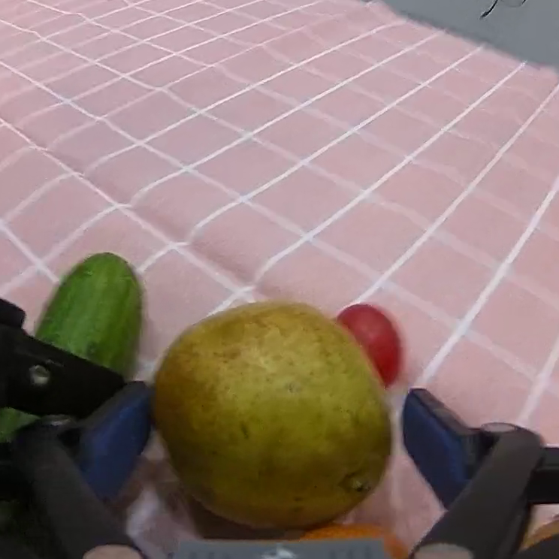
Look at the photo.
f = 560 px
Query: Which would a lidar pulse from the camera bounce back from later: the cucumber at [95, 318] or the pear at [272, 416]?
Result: The cucumber.
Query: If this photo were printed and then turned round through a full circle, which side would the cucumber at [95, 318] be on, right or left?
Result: Left.
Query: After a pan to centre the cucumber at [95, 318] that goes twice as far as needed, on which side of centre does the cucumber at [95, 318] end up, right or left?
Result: Right.
